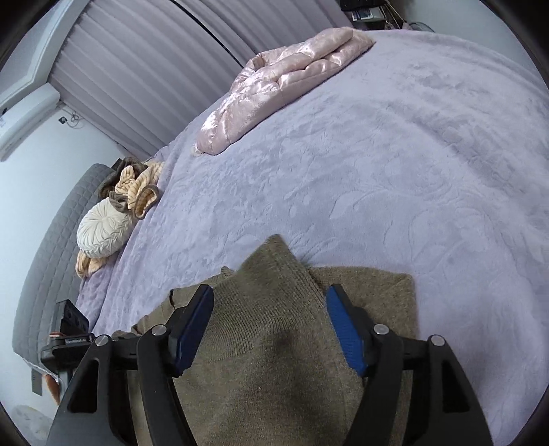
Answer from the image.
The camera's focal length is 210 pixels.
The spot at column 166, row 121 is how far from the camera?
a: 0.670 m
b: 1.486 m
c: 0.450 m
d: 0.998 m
b
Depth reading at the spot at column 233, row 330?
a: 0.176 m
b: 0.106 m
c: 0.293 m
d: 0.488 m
a
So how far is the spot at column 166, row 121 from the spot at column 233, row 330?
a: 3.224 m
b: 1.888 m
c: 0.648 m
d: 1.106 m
b
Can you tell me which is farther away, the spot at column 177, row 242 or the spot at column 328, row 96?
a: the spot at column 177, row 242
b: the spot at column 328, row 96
a
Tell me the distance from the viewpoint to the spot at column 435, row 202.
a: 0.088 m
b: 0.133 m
b
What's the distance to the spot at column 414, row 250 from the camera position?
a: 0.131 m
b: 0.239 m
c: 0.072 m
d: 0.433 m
a
